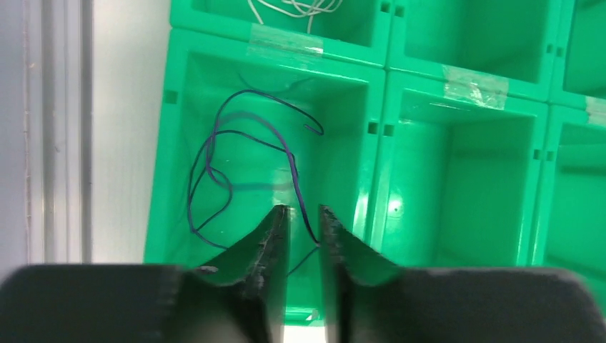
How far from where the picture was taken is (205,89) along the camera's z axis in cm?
22.8

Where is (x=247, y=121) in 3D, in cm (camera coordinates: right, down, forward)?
(-4.7, -4.2, 24.4)

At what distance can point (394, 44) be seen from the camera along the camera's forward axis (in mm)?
181

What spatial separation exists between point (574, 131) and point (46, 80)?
409 millimetres

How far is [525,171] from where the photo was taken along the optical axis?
0.683ft

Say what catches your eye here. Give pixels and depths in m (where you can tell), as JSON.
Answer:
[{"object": "metal rail", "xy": [57, 128], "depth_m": 0.239}, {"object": "bin", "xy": [379, 143], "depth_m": 0.184}, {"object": "white wire", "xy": [296, 16]}, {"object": "purple-blue wire", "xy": [215, 136]}]

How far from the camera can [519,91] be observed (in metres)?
0.200

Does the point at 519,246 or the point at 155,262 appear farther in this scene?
the point at 519,246

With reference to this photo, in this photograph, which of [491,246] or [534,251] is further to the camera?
[491,246]

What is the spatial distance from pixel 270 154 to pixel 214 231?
0.075m

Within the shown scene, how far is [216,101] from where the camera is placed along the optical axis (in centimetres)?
23.6

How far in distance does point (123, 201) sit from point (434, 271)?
0.250 m

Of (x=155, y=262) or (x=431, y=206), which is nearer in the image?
(x=155, y=262)

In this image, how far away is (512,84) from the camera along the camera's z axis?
199 mm

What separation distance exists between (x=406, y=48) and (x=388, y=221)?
5.93 inches

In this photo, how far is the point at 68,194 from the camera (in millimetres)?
238

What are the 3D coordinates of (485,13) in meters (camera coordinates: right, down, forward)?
(0.147, -0.133, 0.253)

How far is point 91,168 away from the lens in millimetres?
230
